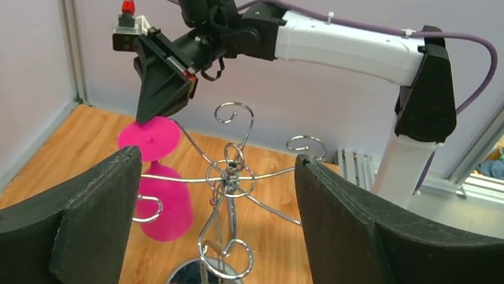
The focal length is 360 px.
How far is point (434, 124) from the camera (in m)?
0.448
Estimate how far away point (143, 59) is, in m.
0.479
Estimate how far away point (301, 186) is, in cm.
13.5
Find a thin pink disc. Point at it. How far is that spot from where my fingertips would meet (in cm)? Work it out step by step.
Where the fingertips would meet: pixel (215, 156), depth: about 14.9 cm
Thin pink disc: pixel (157, 136), depth: about 43.2 cm
Ahead = object depth - fingertip depth = 43.2 - 14.9 = 28.3 cm
Right of the fingertips: about -7.1 cm
Down from the fingertips: about 1.1 cm
Total distance = sqrt(ahead^2 + right^2 + down^2) = sqrt(28.3^2 + (-7.1)^2 + 1.1^2) = 29.2 cm
